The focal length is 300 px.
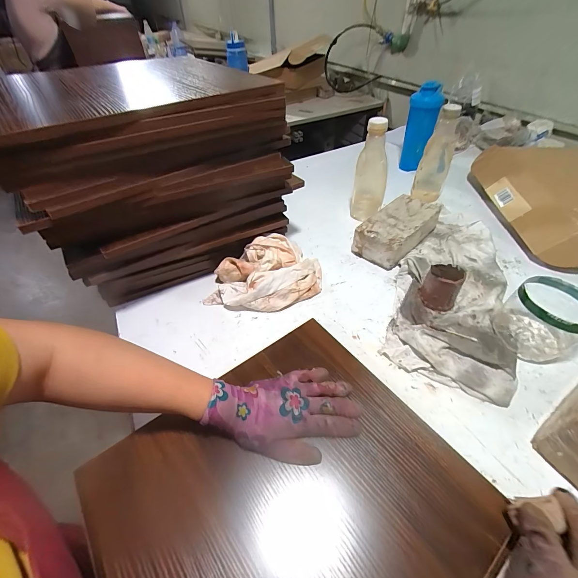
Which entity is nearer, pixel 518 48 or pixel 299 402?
pixel 299 402

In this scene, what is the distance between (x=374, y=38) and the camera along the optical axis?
1251 millimetres

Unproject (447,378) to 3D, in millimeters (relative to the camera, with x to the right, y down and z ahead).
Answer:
(240, 136, 448)

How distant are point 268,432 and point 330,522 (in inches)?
4.44

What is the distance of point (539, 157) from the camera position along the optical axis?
2.302 feet

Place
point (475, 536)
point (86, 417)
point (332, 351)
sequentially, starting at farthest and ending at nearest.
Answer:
1. point (86, 417)
2. point (332, 351)
3. point (475, 536)

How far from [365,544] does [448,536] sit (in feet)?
0.28

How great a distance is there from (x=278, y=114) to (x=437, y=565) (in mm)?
570

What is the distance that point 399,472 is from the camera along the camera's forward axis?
34.6 centimetres

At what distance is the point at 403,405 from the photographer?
0.41 meters

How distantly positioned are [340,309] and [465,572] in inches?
14.42

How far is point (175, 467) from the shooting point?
34.7cm

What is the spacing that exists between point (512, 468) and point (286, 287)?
40.1 cm

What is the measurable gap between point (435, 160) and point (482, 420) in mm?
582

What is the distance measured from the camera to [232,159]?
1.492 ft

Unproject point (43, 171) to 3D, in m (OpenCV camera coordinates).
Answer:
(-0.283, -0.136, 0.341)

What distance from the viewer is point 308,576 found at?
29.1 cm

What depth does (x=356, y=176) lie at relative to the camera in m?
0.71

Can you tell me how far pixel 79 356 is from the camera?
0.935 ft

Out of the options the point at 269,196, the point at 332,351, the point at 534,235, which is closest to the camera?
the point at 332,351

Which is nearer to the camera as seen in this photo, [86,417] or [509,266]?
[509,266]

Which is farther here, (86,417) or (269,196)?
(86,417)

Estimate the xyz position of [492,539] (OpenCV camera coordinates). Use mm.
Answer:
(207, 255, 301)
